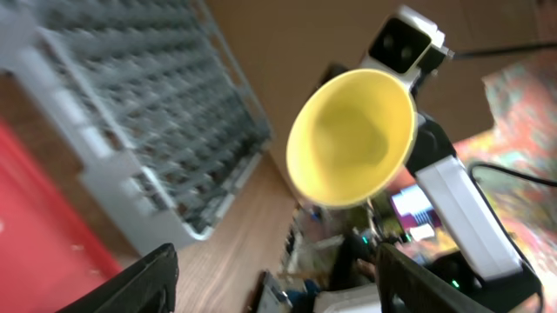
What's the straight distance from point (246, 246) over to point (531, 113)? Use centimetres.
Just about 301.8 centimetres.
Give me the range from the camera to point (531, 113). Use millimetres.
The depth is 2489 millimetres.
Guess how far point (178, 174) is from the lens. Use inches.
Estimated at 19.9 inches.
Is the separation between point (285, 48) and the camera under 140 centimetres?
Yes.
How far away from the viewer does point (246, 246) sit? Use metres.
I'd say 0.662 metres.
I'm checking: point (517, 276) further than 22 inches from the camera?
No.
